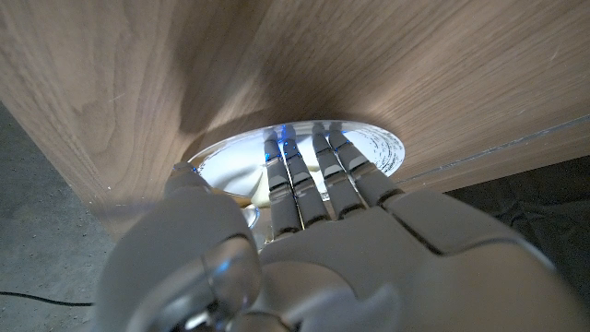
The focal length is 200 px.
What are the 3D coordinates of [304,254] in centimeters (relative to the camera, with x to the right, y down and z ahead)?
(0.4, 2.3, 6.3)

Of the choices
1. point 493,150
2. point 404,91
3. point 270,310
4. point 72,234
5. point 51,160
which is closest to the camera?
point 270,310

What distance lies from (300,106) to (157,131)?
10.5 cm

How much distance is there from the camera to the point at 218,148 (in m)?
0.158

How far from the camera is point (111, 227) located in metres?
0.426

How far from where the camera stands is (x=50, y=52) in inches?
3.57

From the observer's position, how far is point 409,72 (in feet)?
0.395

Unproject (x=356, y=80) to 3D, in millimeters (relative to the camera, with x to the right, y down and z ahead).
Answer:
(39, -50, 123)

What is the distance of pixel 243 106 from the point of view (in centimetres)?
13.4

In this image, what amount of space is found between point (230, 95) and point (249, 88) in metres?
0.013

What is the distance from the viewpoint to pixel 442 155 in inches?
9.25

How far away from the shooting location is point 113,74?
104 millimetres

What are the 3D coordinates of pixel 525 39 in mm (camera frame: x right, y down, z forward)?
(123, -63, 107)

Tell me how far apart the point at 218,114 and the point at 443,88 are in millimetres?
151

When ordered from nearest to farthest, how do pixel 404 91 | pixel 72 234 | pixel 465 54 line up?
pixel 465 54 → pixel 404 91 → pixel 72 234

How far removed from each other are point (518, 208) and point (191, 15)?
652 millimetres

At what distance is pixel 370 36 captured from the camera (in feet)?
0.322

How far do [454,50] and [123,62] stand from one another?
168mm

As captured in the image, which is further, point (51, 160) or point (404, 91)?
point (51, 160)

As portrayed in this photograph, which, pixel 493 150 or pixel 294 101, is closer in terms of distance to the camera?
pixel 294 101

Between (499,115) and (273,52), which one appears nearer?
(273,52)

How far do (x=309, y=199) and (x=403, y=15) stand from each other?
0.087 meters

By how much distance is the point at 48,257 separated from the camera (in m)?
0.591
